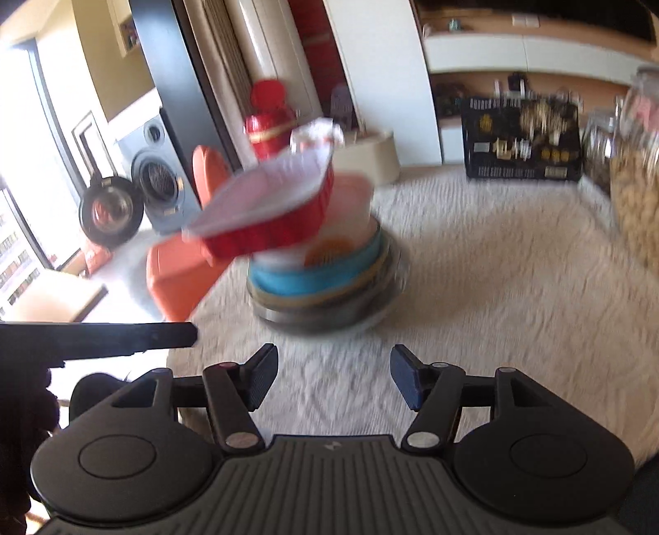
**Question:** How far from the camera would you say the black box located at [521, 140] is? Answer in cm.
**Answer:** 44.4 cm.

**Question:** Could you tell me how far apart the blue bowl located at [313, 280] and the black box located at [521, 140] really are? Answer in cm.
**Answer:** 47.6 cm.

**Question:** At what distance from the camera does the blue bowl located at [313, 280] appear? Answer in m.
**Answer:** 0.266 m.

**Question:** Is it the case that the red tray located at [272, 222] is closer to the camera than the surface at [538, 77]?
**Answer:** Yep.

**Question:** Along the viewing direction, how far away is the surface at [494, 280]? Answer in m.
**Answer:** 0.322 m.

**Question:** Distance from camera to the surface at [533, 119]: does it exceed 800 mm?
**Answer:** Nope.

